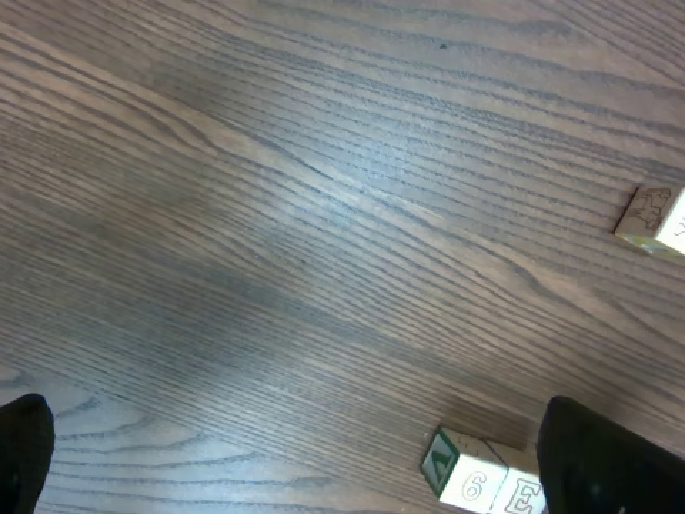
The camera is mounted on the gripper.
Pretend the robot grabs the block at (672, 220) and brings it to the cube at (517, 491). Does the gripper carry it left or right in the frame?
Left
Down or up: in the picture, where is the cube at (517, 491) compared with the block at (672, 220)?
Down
Would a 9 inches advance of the gripper leave its fingertips short of the spot where they're even with the cube at (517, 491)?
No
